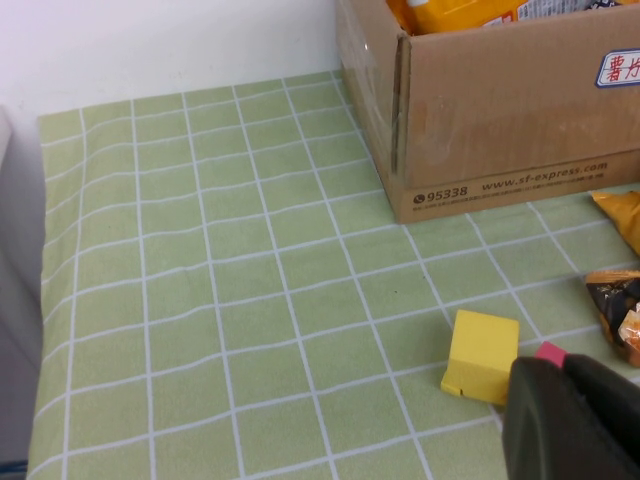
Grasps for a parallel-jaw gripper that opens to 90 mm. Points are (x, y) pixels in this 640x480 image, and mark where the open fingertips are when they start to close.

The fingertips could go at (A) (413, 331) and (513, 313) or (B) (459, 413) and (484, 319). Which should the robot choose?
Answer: B

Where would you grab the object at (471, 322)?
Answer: [[436, 320], [500, 422]]

